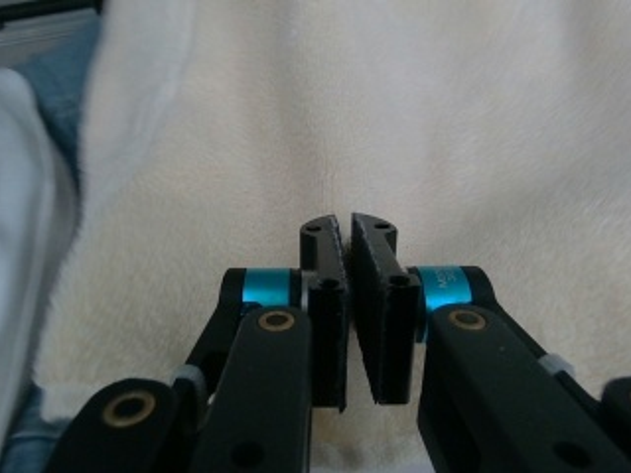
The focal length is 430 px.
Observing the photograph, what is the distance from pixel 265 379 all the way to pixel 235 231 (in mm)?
98

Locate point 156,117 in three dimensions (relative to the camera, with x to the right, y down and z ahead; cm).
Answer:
(-6.7, -5.0, 17.7)

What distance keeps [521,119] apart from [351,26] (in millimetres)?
83

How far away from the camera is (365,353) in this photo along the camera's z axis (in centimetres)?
9.2

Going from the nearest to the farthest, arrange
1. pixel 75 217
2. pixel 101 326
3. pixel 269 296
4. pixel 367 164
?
pixel 269 296 < pixel 101 326 < pixel 367 164 < pixel 75 217

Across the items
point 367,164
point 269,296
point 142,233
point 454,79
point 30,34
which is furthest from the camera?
point 30,34

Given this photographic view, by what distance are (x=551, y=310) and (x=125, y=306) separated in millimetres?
136

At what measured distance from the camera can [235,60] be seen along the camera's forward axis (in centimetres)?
18.8

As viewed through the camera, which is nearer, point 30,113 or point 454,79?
point 454,79

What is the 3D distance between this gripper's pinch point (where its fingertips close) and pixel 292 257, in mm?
36

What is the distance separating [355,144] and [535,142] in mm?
74

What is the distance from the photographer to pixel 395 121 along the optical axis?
0.173m

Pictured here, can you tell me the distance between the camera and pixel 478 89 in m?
0.187

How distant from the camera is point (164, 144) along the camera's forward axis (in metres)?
0.168

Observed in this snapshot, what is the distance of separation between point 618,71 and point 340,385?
0.645ft

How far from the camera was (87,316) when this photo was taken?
0.125 metres

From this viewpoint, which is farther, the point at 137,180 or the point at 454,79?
the point at 454,79

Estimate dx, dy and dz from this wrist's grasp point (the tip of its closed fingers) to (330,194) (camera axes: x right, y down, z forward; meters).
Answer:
(0.001, -0.022, 0.044)

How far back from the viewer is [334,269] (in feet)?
0.290

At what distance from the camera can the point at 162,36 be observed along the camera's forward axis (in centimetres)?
20.0

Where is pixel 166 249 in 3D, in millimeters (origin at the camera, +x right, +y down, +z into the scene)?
(-50, 4, 141)

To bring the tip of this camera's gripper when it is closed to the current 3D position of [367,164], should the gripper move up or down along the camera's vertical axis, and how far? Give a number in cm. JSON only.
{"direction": "up", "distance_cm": 3.4}

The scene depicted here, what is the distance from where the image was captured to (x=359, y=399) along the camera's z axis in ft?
0.365

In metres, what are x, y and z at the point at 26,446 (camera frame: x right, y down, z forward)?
(-0.131, 0.095, 0.187)

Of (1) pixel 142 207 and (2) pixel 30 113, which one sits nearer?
(1) pixel 142 207

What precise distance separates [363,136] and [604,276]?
0.319ft

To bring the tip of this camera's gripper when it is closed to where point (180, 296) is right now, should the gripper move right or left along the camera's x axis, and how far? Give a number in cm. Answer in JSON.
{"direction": "left", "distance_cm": 4.6}
